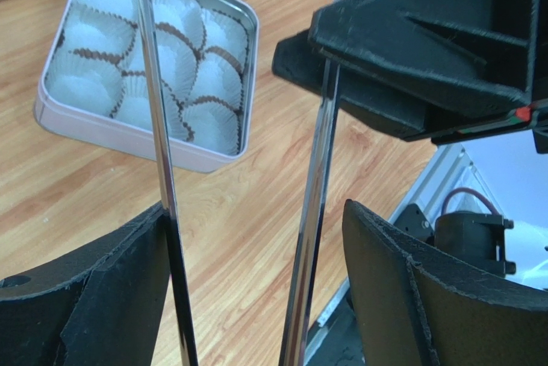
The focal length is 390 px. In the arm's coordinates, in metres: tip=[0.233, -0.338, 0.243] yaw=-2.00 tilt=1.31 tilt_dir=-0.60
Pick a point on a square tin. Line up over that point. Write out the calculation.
Square tin: pixel (115, 133)
Where the gripper would land: (110, 269)
Error right in the image ~ -0.022 m
Error up in the image ~ 0.106 m
Image right, in the arm's axes = (cos(yaw), sin(yaw)) = (cos(-2.00), sin(-2.00)) = (-0.416, -0.909)
Image up, in the arm's axes = (-sin(yaw), cos(yaw)) = (0.909, -0.416)
Move = error right * image right + error up * image up = -0.022 * (-0.416, -0.909) + 0.106 * (0.909, -0.416) = (0.106, -0.024) m
Goal = tip + move = (0.233, -0.338) + (0.106, -0.024) = (0.339, -0.362) m
Distance to move = sqrt(0.106**2 + (-0.024)**2) = 0.109 m
Lined up to begin with (within 0.02 m)? 0.109 >= 0.02, so no
